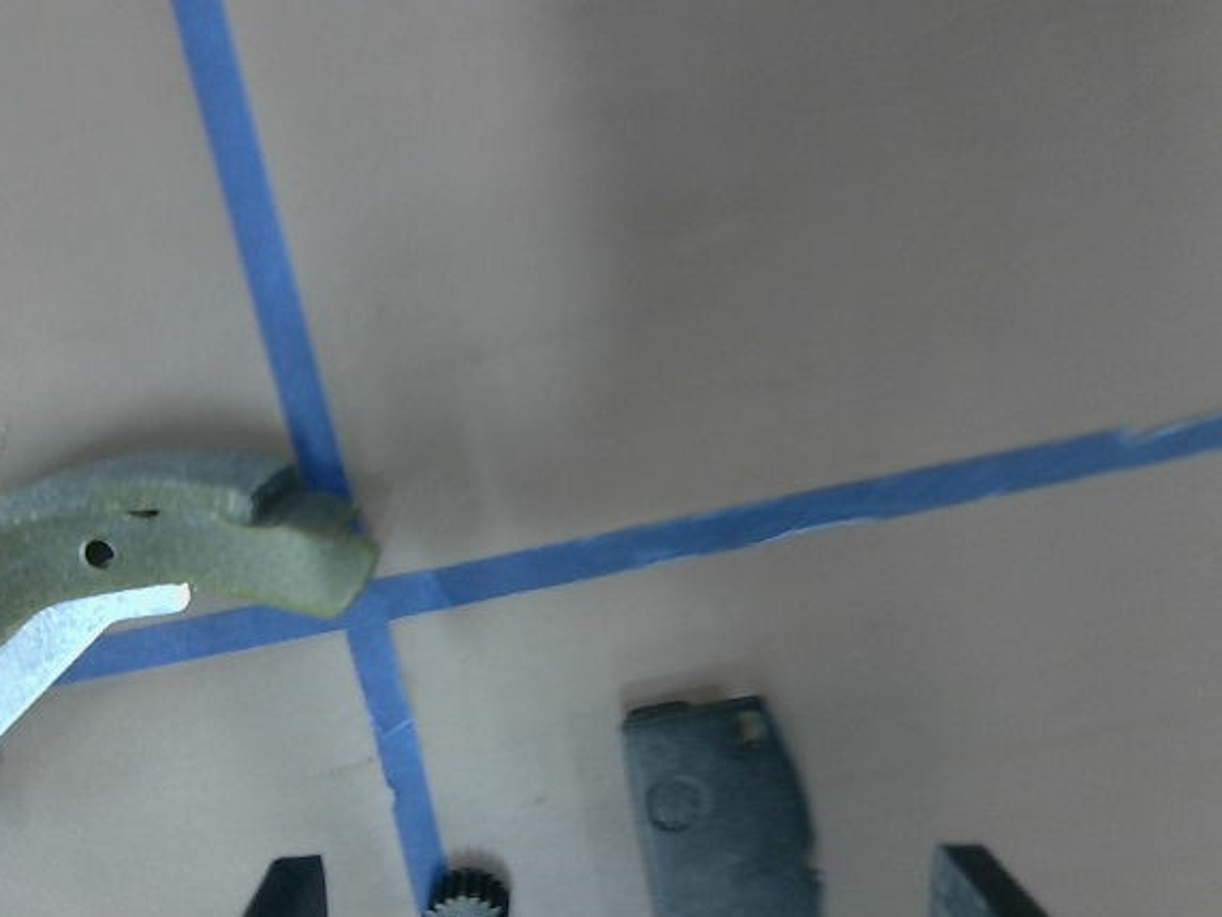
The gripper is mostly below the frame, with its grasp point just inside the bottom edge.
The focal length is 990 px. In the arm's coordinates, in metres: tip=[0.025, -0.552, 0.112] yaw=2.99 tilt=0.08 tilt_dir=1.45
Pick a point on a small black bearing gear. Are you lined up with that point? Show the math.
Small black bearing gear: at (468, 903)
Spot straight below the gripper: (598, 698)
Offset right in the image ≈ -0.031 m
Offset up in the image ≈ -0.048 m
Image right, in the arm's axes = (cos(yaw), sin(yaw)) = (cos(2.99), sin(2.99)) = (-0.989, 0.151)
Image up, in the arm's axes = (-sin(yaw), cos(yaw)) = (-0.151, -0.989)
Move = offset right × image right + offset up × image up = -0.031 × (-0.989, 0.151) + (-0.048) × (-0.151, -0.989) = (0.038, 0.043) m
Goal = tip + move = (0.025, -0.552) + (0.038, 0.043) = (0.063, -0.509) m
Length of the move = √(0.038² + 0.043²) = 0.057 m
Lined up (within 0.02 m)? 0.057 ≥ 0.02, so no
